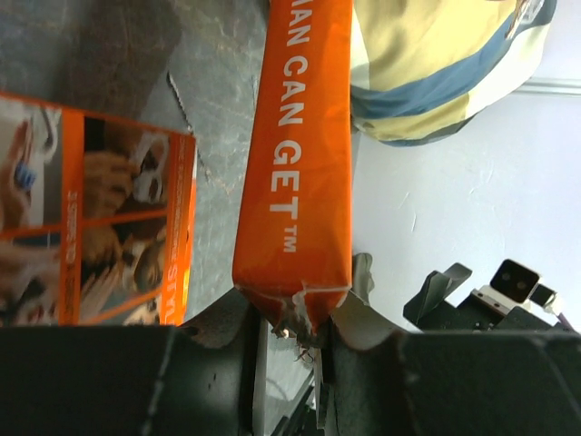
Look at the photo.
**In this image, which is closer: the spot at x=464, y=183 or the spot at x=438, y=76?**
The spot at x=438, y=76, it seems.

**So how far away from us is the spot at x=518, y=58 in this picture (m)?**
Its depth is about 0.536 meters.

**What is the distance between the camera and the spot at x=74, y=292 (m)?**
About 0.103 meters.

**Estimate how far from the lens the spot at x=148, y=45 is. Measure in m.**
Around 0.151 meters.

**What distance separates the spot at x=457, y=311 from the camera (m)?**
0.393 meters.

